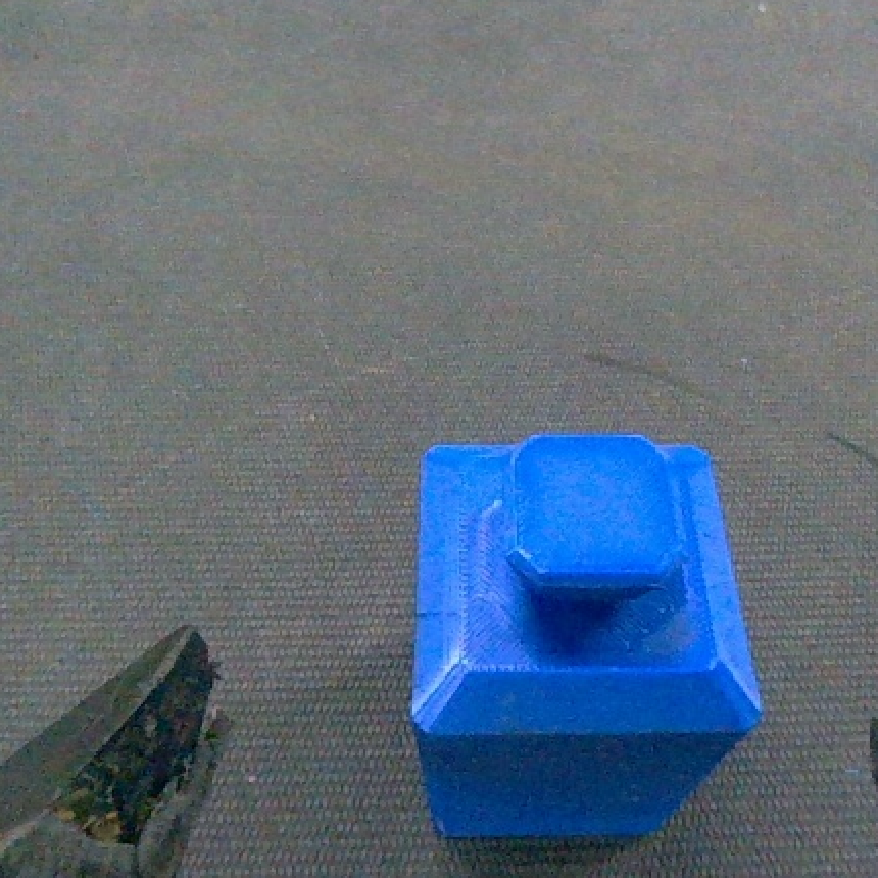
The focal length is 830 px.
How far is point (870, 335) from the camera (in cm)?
25.3
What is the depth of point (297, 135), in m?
0.312
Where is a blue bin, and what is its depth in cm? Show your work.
Position in the image: (584, 668)
Edge pixels: (417, 636), (746, 636)
Apparent span = 746 - 417 = 329 px
Real span ≈ 4.2 cm
Distance from the camera = focal length * real span / apparent span = 830 * 4.2 / 329 = 10.6 cm
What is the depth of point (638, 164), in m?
0.308
